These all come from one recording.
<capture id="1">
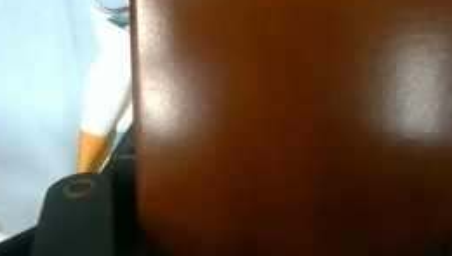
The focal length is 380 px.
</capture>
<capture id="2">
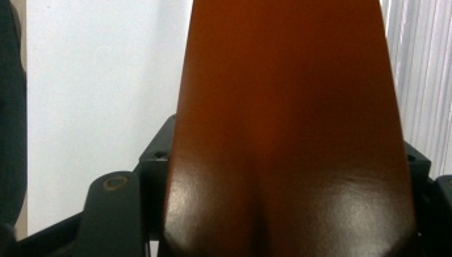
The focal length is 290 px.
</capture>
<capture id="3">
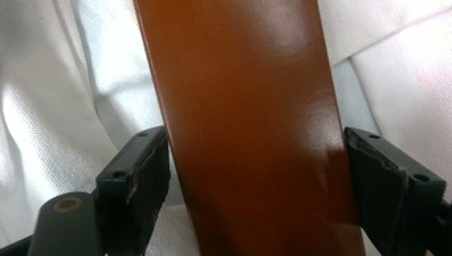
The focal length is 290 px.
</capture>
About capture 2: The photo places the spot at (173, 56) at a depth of 19.0 centimeters.
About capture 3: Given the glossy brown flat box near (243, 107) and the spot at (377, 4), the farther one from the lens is the spot at (377, 4).
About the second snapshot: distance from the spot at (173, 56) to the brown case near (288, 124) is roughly 14.0 centimeters
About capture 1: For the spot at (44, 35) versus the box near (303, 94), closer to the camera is the box near (303, 94).
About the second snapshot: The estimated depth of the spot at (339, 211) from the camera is 6.4 centimeters.
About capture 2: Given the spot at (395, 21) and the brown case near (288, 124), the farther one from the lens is the spot at (395, 21).
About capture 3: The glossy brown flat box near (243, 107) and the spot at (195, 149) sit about 1.9 centimeters from each other.
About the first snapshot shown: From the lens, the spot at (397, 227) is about 7.1 centimeters away.
